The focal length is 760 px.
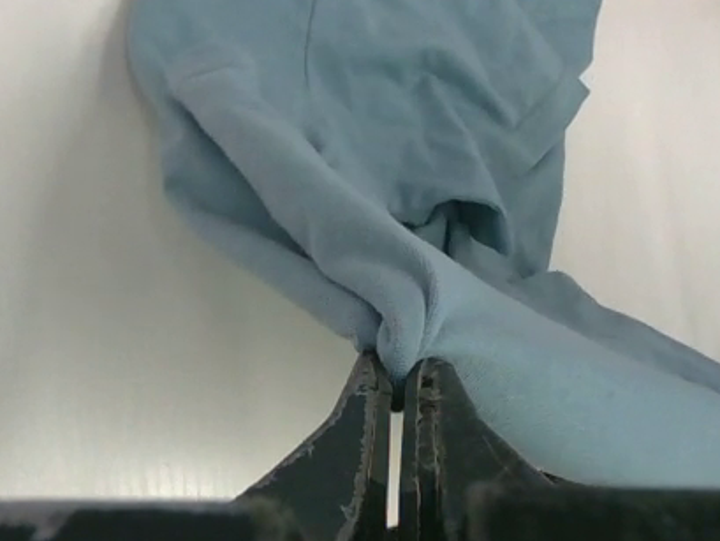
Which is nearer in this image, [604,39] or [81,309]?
[81,309]

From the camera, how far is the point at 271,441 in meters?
0.33

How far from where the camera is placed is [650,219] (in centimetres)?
54.9

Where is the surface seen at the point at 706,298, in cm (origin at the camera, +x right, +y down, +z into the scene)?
(28.1, 2.3, 59.2)

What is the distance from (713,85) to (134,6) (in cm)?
53.5

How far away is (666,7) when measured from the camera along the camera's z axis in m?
0.61

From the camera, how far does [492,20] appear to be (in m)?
0.43

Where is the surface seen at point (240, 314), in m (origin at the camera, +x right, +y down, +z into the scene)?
(-0.049, 0.018, 0.323)

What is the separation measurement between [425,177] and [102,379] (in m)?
0.17

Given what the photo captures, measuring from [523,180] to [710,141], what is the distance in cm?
29.6

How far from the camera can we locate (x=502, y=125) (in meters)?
0.42

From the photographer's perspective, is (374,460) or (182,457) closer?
(374,460)

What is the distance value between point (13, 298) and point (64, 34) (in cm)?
10.0

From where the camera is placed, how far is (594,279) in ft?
1.61

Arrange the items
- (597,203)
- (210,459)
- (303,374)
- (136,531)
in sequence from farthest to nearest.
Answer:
(597,203) > (303,374) > (210,459) > (136,531)

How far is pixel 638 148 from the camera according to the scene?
0.55 metres

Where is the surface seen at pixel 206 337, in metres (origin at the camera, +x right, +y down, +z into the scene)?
(-0.061, 0.027, 0.312)

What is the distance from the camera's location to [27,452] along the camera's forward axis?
26.6 cm

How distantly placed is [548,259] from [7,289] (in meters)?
0.29

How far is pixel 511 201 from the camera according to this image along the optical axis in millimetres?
425

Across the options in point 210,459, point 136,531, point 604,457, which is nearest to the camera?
point 136,531

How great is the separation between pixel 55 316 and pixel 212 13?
14.0cm

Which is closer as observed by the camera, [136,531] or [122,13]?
[136,531]
